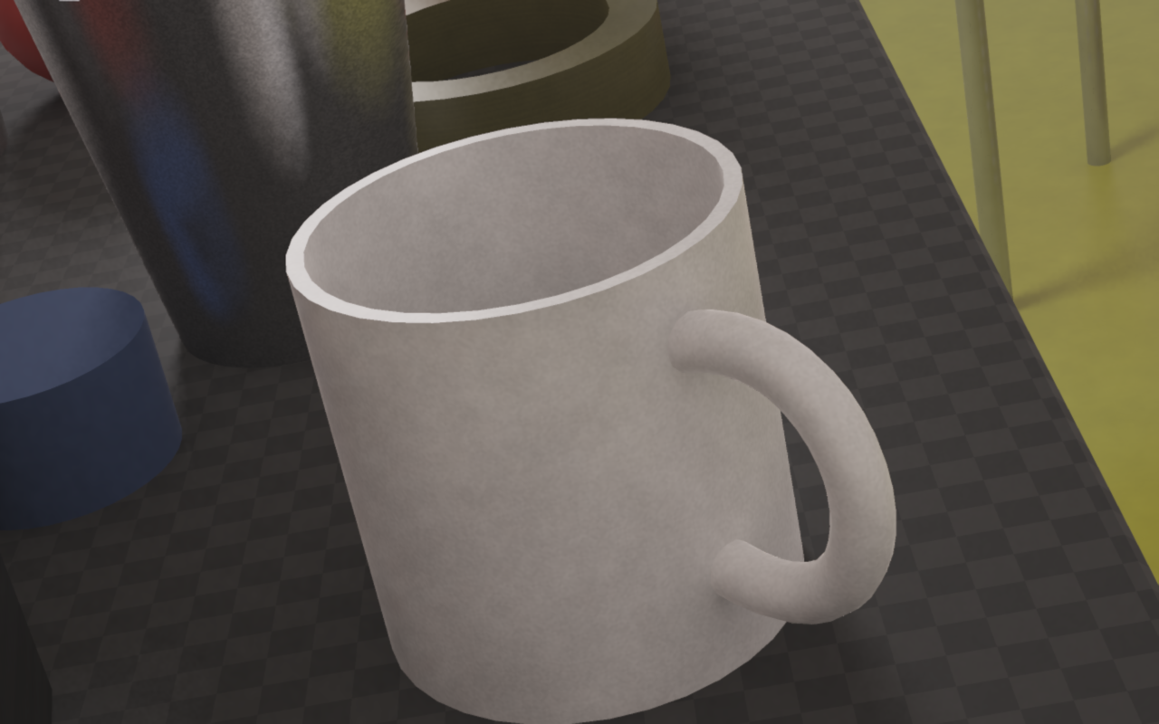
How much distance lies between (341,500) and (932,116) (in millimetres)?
2351

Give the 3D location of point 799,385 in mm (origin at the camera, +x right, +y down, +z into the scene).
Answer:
(32, 3, 304)

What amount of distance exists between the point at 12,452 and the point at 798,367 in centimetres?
19.8

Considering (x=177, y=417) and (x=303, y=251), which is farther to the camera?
(x=177, y=417)

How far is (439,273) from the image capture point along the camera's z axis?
38.3 centimetres

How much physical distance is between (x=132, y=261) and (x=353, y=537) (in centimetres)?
17.8

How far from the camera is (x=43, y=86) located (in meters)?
0.716

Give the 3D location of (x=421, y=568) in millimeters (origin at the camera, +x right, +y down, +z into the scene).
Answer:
(-26, 34, 341)

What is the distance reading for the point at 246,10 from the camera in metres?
0.436

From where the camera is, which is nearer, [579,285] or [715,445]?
[715,445]

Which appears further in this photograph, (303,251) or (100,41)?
(100,41)

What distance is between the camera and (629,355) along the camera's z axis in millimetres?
318

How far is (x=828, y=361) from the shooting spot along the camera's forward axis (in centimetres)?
44.0

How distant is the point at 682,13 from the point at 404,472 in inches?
14.05

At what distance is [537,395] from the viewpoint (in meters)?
0.316

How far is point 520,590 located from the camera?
0.334 metres

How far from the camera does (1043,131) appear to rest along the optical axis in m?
2.585
